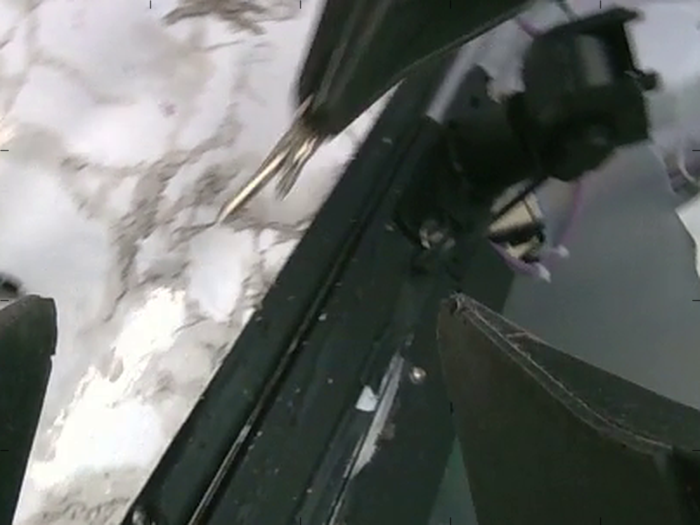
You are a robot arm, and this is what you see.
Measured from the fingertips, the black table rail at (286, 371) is 23 cm away.
